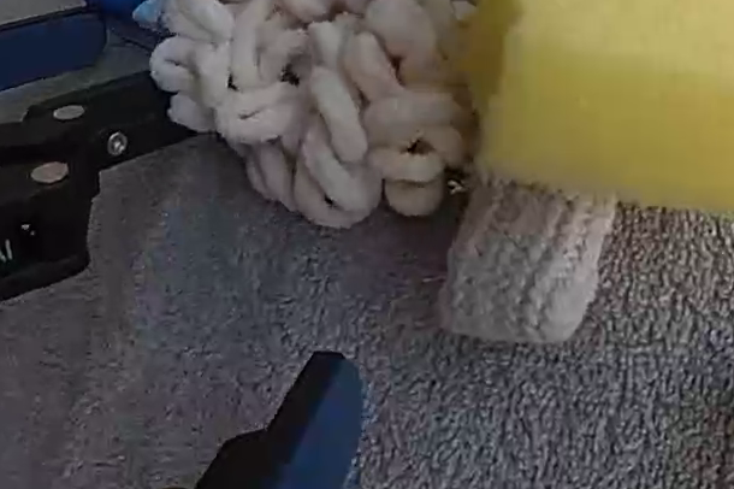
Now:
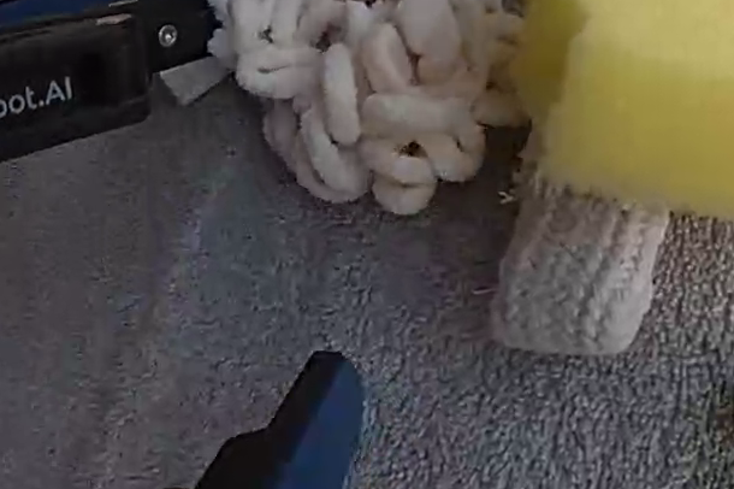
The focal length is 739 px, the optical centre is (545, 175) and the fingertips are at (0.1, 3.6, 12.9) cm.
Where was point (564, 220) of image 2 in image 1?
[509, 209]
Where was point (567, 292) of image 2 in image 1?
[510, 280]
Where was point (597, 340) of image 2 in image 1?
[539, 328]
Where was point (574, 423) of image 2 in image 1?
[521, 410]
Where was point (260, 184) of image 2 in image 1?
[225, 179]
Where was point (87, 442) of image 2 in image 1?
[58, 431]
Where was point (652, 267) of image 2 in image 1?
[598, 257]
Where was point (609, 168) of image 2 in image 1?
[550, 159]
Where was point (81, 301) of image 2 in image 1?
[48, 295]
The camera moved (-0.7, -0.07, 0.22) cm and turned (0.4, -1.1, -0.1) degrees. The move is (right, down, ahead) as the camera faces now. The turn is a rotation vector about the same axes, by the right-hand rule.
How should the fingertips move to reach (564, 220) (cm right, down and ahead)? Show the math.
Same point in image 1: (509, 209)
Lens distortion: small
Without the rotation = (509, 209) rotated by (-0.4, 1.1, 0.1) degrees = (523, 214)
Disparity in x = 523 - 564 = -41 px
Pixels from centre = 523 - 545 = -22 px
Depth = (focal length * move right - pixels from centre * move ahead) / disparity = (739 * (-0.7) - (-22) * 0.22) / (-41) = (-517.3 - (-4.84)) / (-41) = -512.46 / (-41) = 12.5 cm
Right of the camera = (x - centre x) * depth / focal length = (564 - 545) * 12.5 / 739 = 0.3 cm
Down from the camera = (y - centre y) * depth / focal length = (220 - 175) * 12.5 / 739 = 0.8 cm
Offset = (right, down, depth) - fingertips = (0.3, 0.8, 12.5) - (0.1, 3.6, 12.9) = (0.2, -2.8, -0.4) cm
Between the fingers? no
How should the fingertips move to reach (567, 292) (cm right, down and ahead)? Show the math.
Same point in image 1: (510, 280)
Lens distortion: small
Without the rotation = (510, 280) rotated by (-0.4, 1.1, 0.1) degrees = (524, 285)
Disparity in x = 524 - 567 = -43 px
Pixels from centre = 524 - 545 = -21 px
Depth = (focal length * move right - pixels from centre * move ahead) / disparity = (739 * (-0.7) - (-21) * 0.22) / (-43) = (-517.3 - (-4.62)) / (-43) = -512.68 / (-43) = 11.9 cm
Right of the camera = (x - centre x) * depth / focal length = (567 - 545) * 11.9 / 739 = 0.4 cm
Down from the camera = (y - centre y) * depth / focal length = (292 - 175) * 11.9 / 739 = 1.9 cm
Offset = (right, down, depth) - fingertips = (0.4, 1.9, 11.9) - (0.1, 3.6, 12.9) = (0.3, -1.7, -1.0) cm
Between the fingers? no
